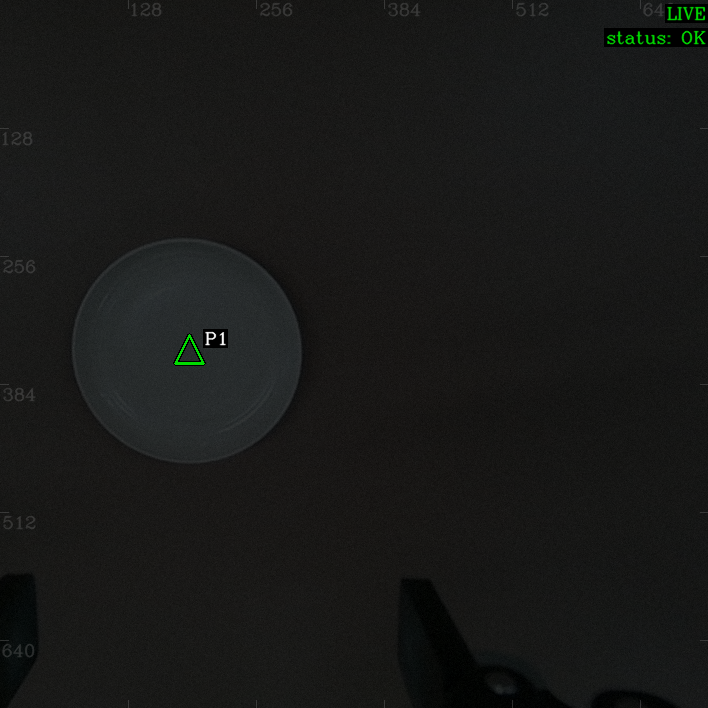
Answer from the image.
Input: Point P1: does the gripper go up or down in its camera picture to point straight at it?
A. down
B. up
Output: B.
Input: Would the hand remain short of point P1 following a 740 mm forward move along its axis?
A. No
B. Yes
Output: A.
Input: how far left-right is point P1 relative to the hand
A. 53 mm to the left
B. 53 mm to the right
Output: A.
